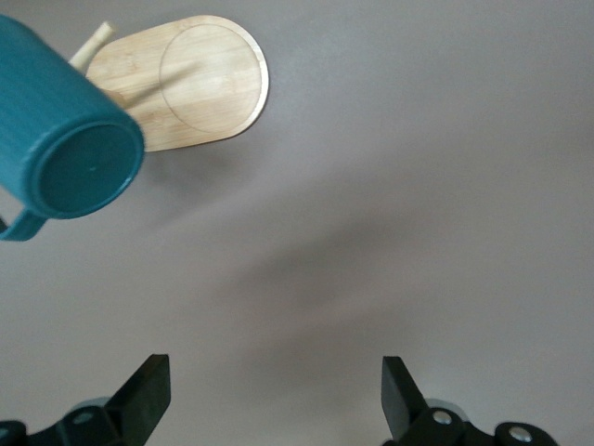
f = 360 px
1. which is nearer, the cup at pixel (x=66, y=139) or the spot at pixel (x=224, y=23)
cup at pixel (x=66, y=139)
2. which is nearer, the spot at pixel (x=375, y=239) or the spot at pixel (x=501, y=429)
spot at pixel (x=501, y=429)
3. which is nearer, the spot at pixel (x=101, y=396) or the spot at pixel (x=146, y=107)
spot at pixel (x=146, y=107)
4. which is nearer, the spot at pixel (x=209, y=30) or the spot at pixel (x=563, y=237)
spot at pixel (x=209, y=30)
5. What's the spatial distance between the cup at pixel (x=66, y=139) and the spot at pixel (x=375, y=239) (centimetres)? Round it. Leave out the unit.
37
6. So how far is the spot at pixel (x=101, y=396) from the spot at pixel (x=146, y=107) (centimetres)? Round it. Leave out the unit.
44
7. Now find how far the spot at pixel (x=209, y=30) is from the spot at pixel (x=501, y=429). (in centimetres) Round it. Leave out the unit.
44
